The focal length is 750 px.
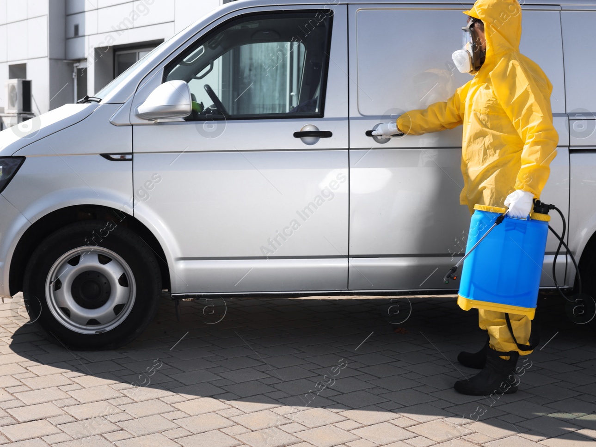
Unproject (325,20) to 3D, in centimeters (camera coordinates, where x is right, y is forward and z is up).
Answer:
(17, 471, 128)

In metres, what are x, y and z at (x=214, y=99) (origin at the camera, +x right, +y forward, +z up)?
(-0.52, 4.66, 0.77)

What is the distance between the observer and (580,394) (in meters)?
4.18

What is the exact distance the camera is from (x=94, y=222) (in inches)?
184

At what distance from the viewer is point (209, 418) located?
148 inches

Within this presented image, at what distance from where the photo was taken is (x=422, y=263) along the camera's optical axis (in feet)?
15.5

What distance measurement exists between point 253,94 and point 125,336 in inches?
67.9

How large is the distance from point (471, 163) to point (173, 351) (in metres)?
2.23

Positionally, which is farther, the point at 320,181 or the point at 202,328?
the point at 202,328

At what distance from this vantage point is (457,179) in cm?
468

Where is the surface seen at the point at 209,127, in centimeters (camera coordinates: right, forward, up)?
(-54, 458, 58)

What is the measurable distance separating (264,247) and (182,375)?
2.98 ft

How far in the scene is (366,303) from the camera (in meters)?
6.35

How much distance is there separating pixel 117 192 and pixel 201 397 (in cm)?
136

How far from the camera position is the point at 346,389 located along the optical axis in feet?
13.8

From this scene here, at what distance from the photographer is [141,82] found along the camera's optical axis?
15.2ft

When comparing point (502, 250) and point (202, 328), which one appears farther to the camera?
point (202, 328)

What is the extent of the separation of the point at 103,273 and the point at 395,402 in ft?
6.45

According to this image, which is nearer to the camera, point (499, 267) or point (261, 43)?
point (499, 267)

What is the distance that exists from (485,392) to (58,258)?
2652mm

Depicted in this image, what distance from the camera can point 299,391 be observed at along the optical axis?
416cm
